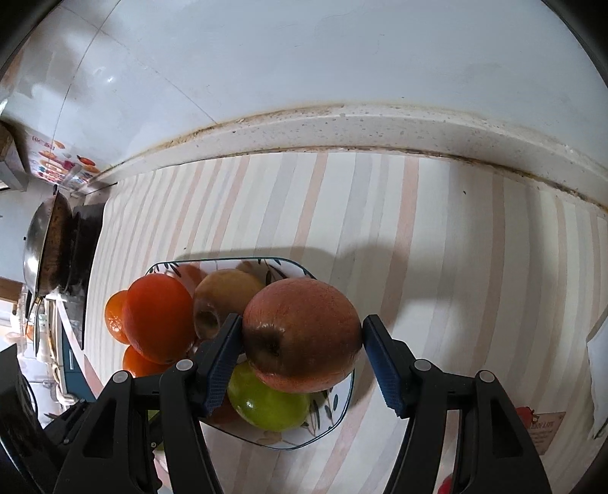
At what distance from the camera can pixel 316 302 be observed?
104mm

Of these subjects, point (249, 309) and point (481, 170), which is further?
point (481, 170)

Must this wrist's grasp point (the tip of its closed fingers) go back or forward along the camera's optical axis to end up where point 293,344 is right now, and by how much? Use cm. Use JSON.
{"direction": "back", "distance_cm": 3.4}

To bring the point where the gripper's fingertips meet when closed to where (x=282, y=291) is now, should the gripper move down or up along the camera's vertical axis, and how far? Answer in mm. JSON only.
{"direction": "up", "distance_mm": 21}

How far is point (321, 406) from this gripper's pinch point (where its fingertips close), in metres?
0.076

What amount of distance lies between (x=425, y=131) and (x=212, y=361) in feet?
0.680

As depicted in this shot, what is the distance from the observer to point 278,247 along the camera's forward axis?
0.690ft

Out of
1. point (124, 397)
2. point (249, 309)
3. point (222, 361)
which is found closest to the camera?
point (124, 397)

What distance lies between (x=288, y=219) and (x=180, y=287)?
0.118m

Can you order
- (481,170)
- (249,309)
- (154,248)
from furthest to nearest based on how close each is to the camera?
(154,248)
(481,170)
(249,309)

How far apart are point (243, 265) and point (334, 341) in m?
0.115

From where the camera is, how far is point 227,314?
0.140m

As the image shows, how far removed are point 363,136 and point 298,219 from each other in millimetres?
96

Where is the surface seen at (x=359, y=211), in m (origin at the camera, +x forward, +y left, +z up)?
(0.189, -0.047, 0.039)

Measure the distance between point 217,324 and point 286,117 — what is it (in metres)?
0.181

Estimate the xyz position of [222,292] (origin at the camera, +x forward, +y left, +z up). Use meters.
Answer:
(0.144, 0.052, -0.022)

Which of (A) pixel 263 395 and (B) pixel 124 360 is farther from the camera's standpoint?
(B) pixel 124 360

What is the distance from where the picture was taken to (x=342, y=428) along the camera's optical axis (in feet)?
0.504

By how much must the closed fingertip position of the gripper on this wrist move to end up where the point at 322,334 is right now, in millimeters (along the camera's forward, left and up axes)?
(-32, -7, 4)

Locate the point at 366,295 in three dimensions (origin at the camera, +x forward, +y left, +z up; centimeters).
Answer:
(17.3, -4.8, -2.8)

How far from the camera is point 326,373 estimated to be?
98mm

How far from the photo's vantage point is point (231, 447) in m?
0.183

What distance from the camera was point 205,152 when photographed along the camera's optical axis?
10.57 inches

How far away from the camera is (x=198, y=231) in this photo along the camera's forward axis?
25.8 cm

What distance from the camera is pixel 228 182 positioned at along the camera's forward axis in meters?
0.255

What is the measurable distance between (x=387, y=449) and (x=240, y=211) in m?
0.265

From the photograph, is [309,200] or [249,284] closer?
[249,284]
